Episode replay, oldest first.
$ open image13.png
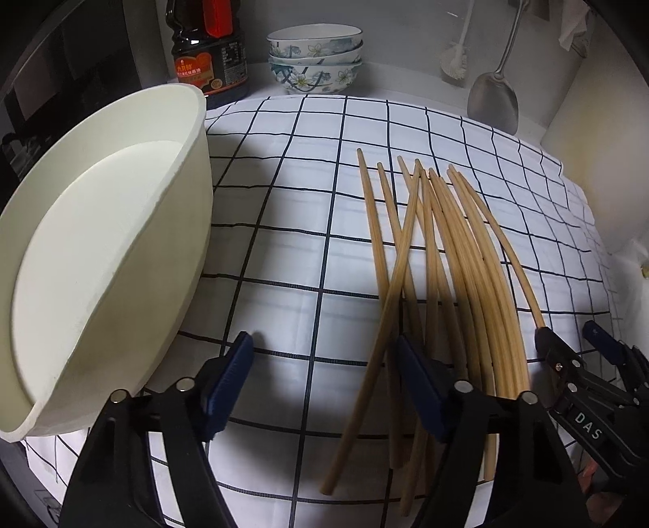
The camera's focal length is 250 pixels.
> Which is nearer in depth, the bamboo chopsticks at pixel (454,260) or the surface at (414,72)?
The bamboo chopsticks at pixel (454,260) is nearer.
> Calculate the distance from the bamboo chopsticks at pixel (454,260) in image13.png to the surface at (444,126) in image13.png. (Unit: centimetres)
That's roughly 18 centimeters.
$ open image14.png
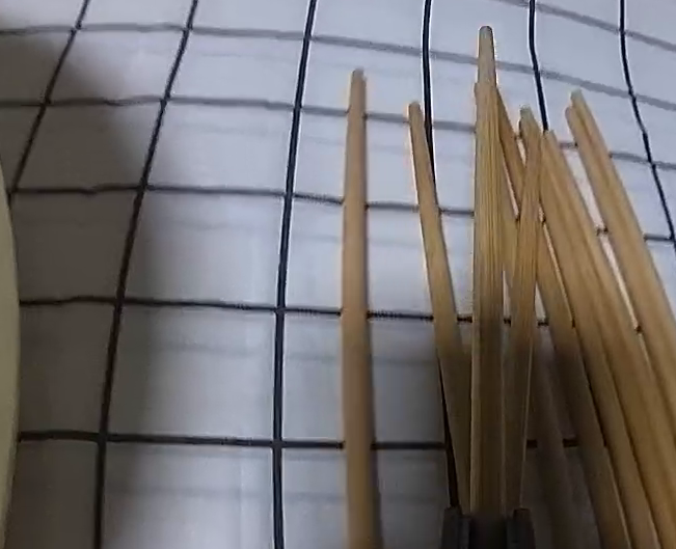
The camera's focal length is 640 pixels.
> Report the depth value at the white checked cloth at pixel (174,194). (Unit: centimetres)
That's 20 centimeters.
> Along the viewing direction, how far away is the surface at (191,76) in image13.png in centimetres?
21 centimeters, roughly.
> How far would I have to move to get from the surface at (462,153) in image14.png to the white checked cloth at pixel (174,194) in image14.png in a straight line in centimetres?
That's roughly 10 centimeters.
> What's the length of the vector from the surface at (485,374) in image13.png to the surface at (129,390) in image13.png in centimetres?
About 19 centimeters, straight-line.
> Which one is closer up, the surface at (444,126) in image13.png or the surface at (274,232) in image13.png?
The surface at (274,232) in image13.png is closest.
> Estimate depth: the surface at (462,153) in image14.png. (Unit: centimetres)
Somewhere near 22 centimeters.
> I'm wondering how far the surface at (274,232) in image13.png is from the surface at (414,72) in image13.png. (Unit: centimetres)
About 36 centimeters.
